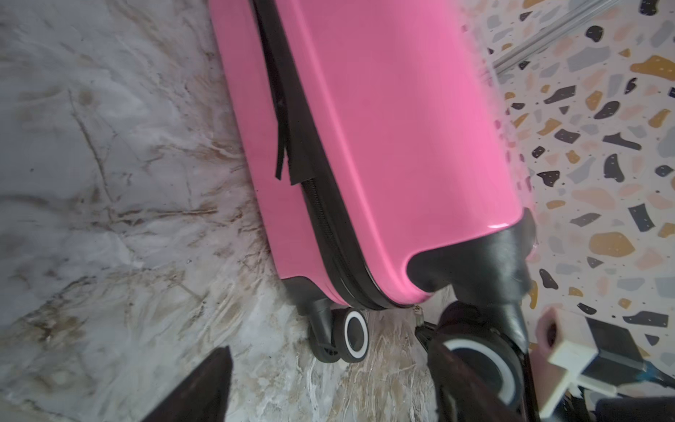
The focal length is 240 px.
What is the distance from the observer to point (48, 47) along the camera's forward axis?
0.622 feet

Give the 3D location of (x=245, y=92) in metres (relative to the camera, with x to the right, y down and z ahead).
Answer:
(-0.096, -0.115, 0.257)

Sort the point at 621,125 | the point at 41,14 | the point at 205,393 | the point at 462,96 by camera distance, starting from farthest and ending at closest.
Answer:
the point at 621,125, the point at 41,14, the point at 462,96, the point at 205,393

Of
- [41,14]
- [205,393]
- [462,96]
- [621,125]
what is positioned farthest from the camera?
[621,125]

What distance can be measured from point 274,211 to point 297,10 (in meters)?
0.157

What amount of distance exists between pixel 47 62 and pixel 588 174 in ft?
2.972

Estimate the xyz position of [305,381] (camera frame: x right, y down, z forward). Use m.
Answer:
(-0.036, 0.178, 0.265)

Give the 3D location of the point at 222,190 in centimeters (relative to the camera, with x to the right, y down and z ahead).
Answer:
(-12.3, -2.0, 25.8)

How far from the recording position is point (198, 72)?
0.276 meters

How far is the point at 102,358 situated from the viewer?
6.38 inches

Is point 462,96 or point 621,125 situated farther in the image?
point 621,125

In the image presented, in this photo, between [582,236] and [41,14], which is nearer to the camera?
[41,14]

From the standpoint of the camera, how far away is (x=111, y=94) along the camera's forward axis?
210 mm

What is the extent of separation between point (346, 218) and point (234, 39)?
22.3 centimetres

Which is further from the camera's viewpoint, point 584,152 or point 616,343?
point 584,152

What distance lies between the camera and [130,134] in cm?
21.2

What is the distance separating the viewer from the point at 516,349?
15.6cm

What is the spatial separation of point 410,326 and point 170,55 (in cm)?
49.9

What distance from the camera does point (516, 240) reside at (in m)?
0.136

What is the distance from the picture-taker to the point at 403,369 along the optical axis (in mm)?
391

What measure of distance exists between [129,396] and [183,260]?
0.314 feet

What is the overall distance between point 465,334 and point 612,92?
74.8cm

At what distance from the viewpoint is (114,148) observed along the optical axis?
0.659ft
